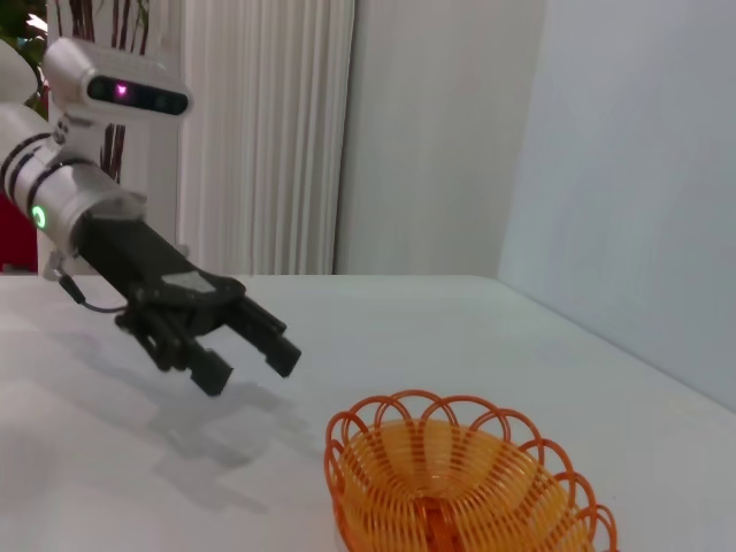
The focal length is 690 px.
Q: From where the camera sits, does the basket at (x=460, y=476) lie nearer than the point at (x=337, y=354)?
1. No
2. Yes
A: 2
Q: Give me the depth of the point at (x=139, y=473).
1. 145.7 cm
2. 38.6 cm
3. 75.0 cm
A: 2
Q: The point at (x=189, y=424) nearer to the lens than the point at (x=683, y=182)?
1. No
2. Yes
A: 2
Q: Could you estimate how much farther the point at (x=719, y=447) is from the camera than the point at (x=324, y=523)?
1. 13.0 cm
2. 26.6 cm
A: 1
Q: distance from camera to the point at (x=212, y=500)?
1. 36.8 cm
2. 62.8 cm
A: 1
